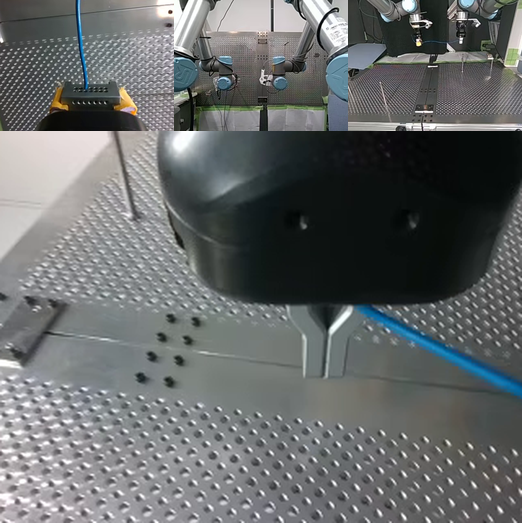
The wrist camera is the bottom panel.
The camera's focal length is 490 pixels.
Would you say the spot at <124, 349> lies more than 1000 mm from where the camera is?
no

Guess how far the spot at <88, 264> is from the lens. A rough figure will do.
658 mm

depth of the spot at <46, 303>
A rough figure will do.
599 mm

